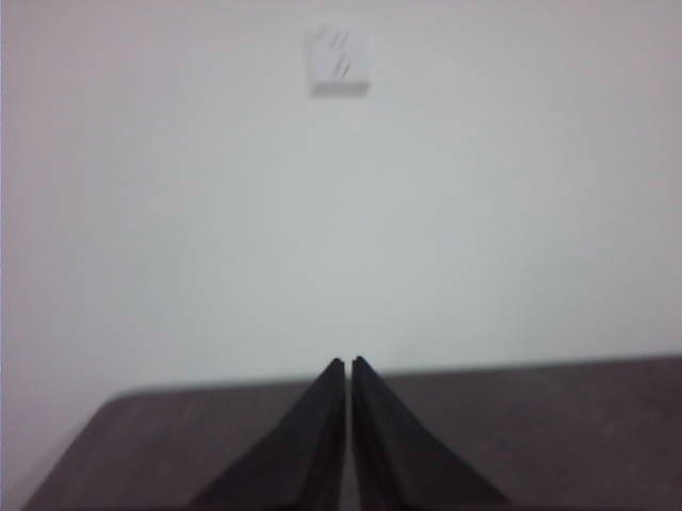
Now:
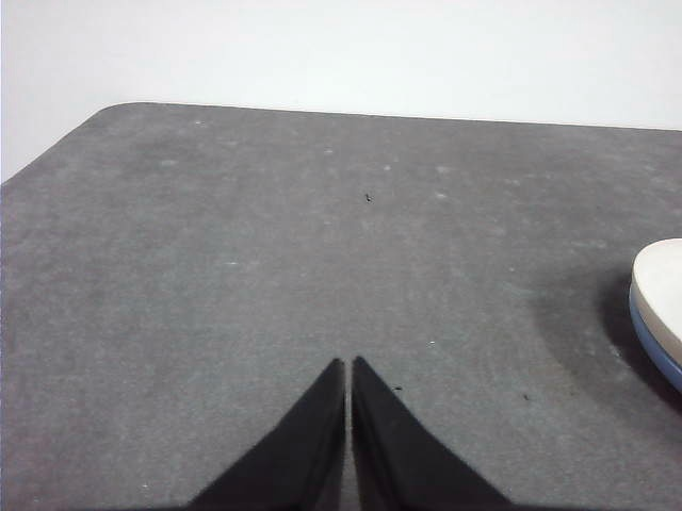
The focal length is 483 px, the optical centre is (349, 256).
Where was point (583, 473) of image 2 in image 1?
out of view
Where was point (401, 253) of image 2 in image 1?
out of view
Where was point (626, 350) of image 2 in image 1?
out of view
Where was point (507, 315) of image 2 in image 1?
out of view
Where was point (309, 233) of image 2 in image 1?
out of view
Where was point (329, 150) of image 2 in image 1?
hidden
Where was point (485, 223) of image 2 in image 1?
out of view
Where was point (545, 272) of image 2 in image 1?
out of view
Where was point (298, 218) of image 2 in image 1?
out of view
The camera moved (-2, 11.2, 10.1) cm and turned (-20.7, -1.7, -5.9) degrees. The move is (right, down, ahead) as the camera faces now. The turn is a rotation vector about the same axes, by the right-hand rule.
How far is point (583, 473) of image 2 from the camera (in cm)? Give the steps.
In image 1: out of view, so can't triangulate
Estimated depth: about 23.6 cm
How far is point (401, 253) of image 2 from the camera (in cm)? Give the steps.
In image 1: out of view, so can't triangulate
Estimated depth: about 39.4 cm
